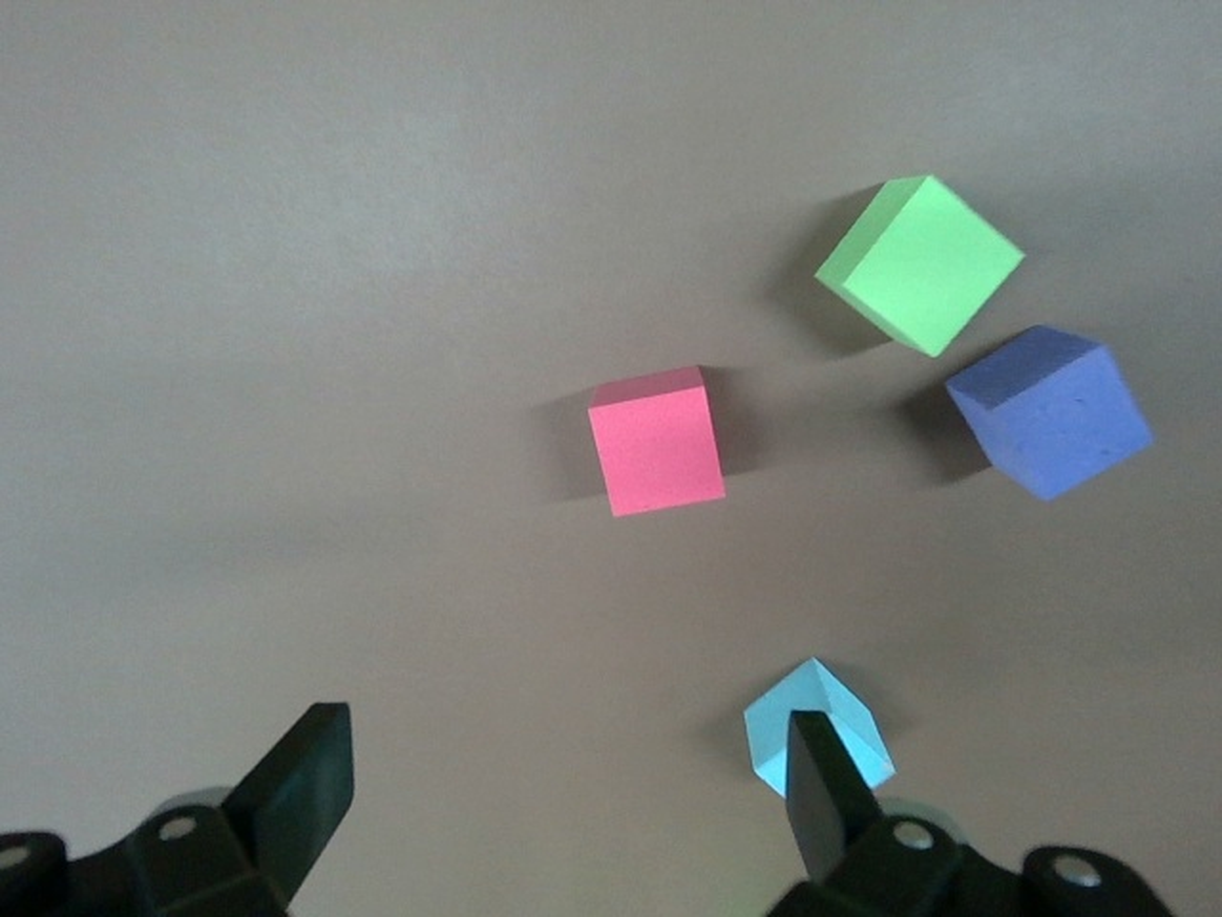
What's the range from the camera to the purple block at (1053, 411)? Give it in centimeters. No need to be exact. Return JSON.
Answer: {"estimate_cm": 37}
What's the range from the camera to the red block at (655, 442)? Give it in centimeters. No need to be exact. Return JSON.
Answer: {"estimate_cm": 38}
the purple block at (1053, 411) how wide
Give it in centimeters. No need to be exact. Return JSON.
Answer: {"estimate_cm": 8}
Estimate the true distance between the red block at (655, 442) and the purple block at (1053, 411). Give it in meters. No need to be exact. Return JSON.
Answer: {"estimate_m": 0.20}
